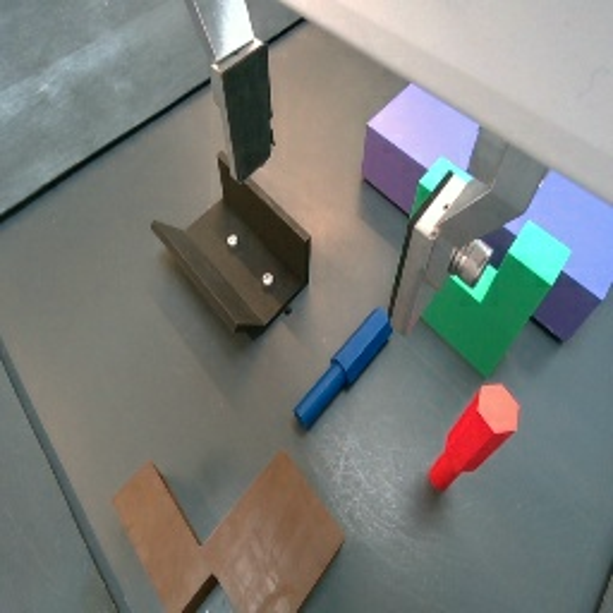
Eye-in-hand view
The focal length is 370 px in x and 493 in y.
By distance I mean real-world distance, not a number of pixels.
From point x=187, y=101 to point x=537, y=338 it is 442 millimeters.
Of point x=195, y=264 and point x=65, y=561, the more remote from the camera is point x=195, y=264.
The 3D distance between point x=398, y=575 and point x=195, y=264 comes to 239 millimeters.
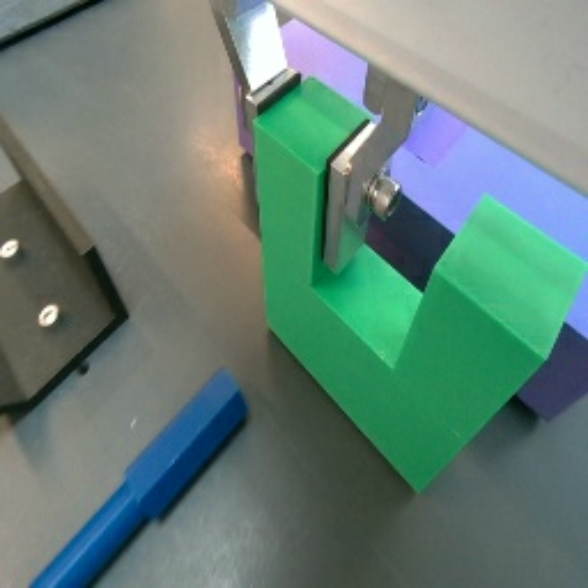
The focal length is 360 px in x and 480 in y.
From point x=325, y=269 to point x=467, y=543 it is 113 millimeters.
The 3D distance between point x=67, y=246 and point x=573, y=529 comes to 291 millimeters.
